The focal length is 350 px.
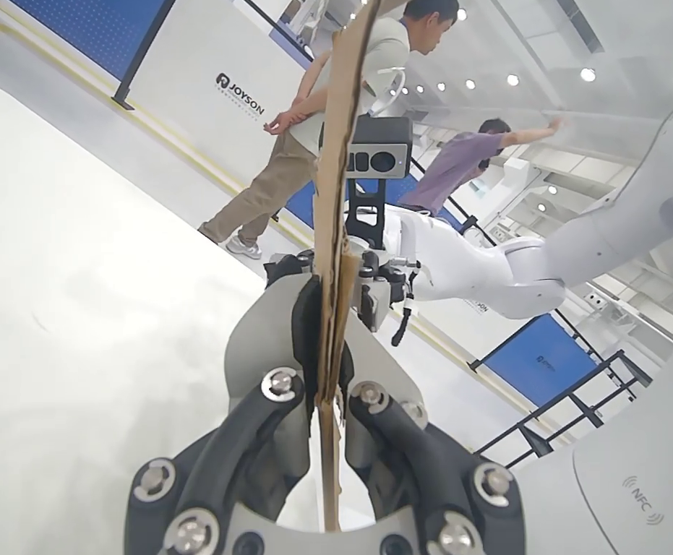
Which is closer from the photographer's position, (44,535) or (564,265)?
(44,535)

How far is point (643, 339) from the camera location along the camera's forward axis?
13.873ft

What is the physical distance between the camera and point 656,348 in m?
4.074

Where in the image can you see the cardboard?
[344, 100]

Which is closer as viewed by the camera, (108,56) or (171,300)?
(171,300)

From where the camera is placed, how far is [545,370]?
3843mm

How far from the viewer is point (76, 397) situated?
24.1cm

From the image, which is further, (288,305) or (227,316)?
(227,316)

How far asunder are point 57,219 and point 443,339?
3.790m

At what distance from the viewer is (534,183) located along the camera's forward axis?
562.5 cm

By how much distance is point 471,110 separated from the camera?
605.5 cm

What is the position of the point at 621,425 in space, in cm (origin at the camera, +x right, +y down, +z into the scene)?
(26.0, 13.4, 30.1)

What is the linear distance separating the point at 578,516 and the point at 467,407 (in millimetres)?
2875

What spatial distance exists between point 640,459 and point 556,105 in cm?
673.8

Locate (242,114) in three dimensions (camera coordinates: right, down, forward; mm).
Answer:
(-725, -1255, 2719)

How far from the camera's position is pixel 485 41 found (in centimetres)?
532.6

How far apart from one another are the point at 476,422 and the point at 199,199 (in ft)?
8.927

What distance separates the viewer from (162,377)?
12.36 inches
